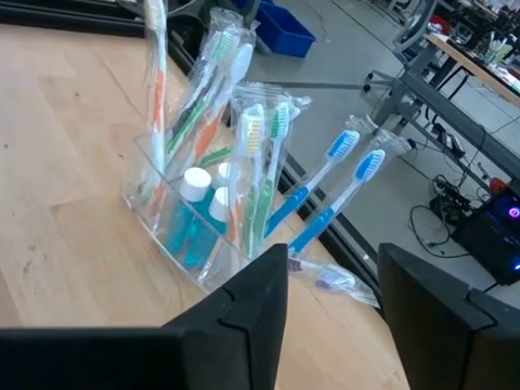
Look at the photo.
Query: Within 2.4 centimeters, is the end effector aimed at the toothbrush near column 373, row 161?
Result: no
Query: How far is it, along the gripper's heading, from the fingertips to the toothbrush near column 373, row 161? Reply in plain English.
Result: The fingertips would draw level with the toothbrush near column 373, row 161 after a forward move of 17.0 centimeters.
